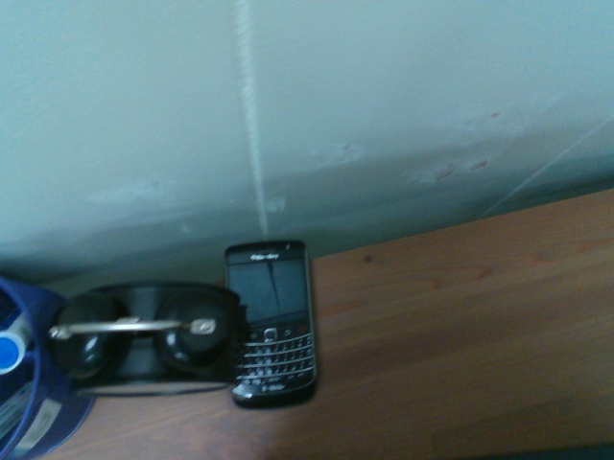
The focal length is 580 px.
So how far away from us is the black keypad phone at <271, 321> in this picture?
About 38.9 centimetres
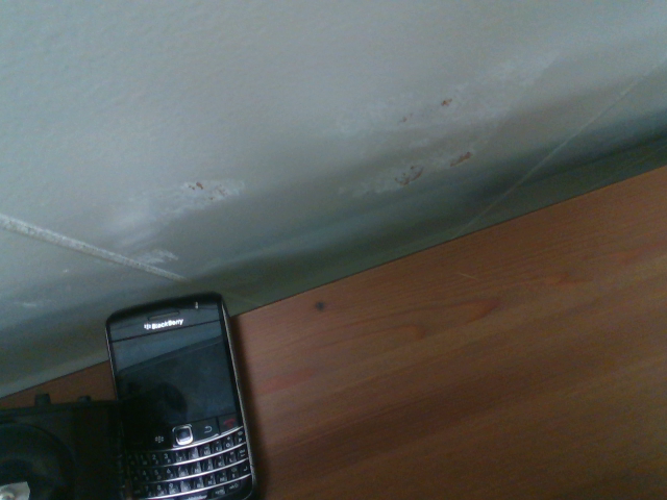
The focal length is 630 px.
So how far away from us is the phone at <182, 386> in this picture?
About 29.8 centimetres
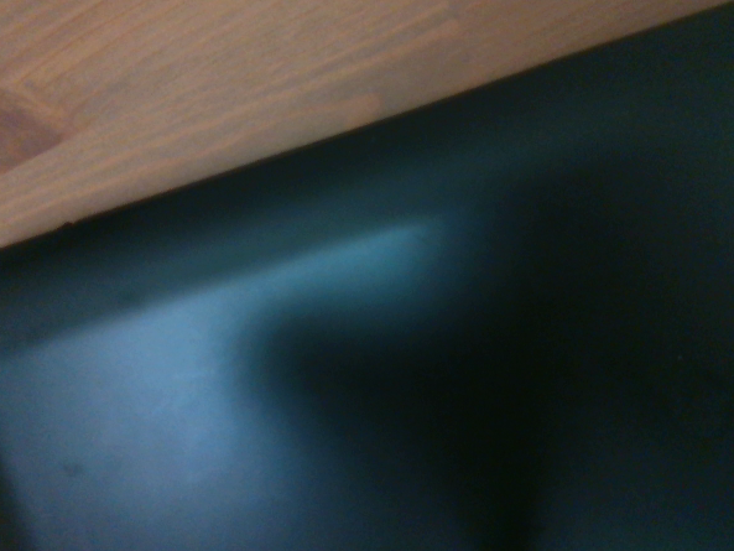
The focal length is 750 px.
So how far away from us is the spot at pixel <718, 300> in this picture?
About 16.4 centimetres
